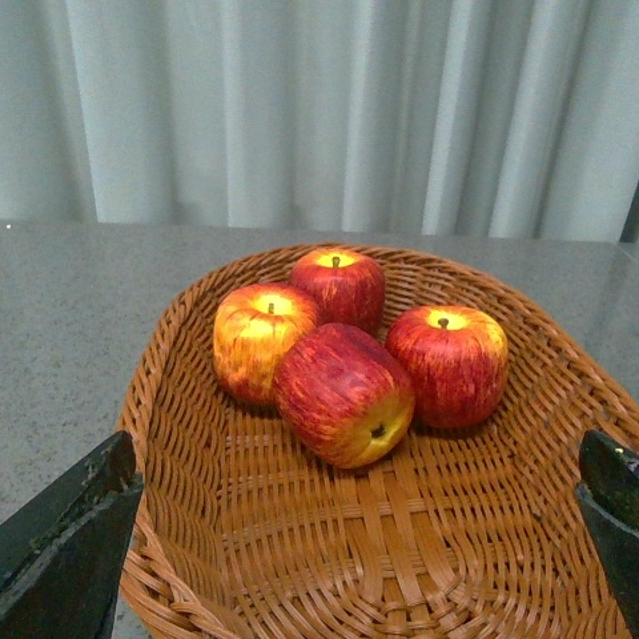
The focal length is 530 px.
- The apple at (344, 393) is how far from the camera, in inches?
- Approximately 10.0 inches
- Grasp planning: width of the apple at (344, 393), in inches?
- Approximately 2.9 inches
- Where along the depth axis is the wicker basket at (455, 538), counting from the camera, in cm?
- Approximately 25.1 centimeters
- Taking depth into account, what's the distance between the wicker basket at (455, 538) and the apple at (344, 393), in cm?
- Approximately 8.7 centimeters
